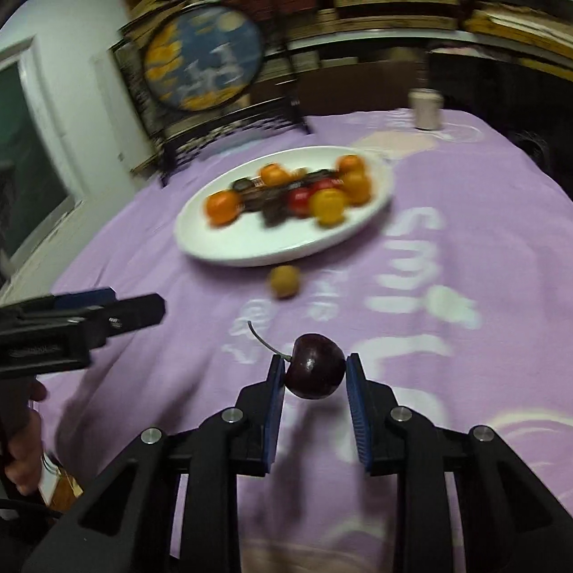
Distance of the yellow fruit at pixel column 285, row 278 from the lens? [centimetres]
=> 21.2 centimetres
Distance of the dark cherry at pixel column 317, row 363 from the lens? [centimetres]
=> 11.5 centimetres
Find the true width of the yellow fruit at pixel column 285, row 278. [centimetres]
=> 2.4 centimetres
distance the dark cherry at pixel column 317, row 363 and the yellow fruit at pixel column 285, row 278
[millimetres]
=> 108 millimetres
